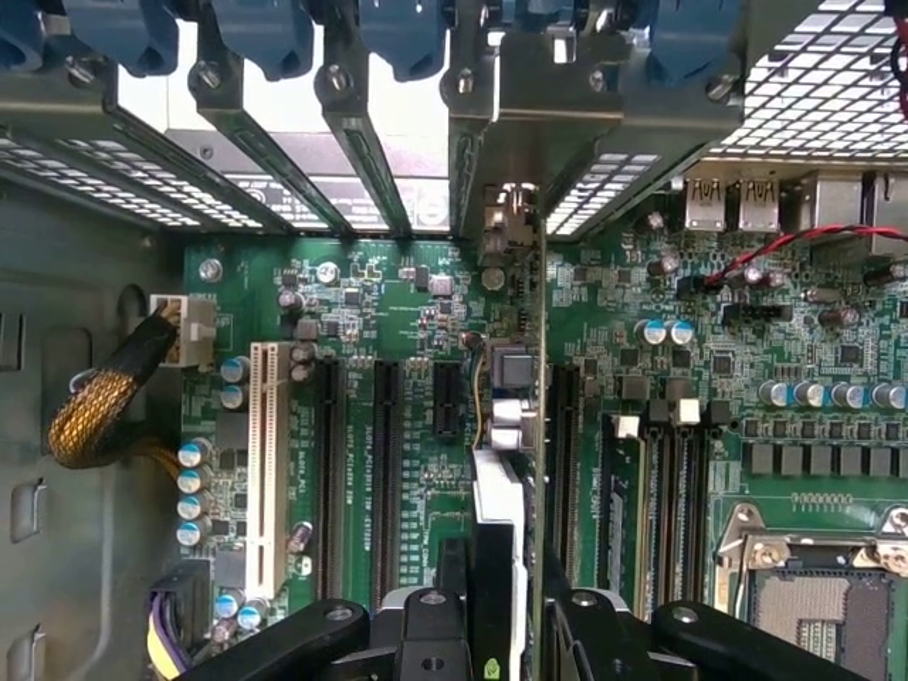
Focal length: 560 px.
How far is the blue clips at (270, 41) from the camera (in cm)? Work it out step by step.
Physical span ≈ 1.2 cm
Edge pixels: (224, 41), (312, 41)
Apparent span = 312 − 224 = 88 px
Distance from the camera = focal length × physical span / apparent span = 560 × 1.2 / 88 = 7.6 cm
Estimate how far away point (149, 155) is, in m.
0.111
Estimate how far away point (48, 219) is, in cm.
14.3
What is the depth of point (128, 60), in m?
0.081
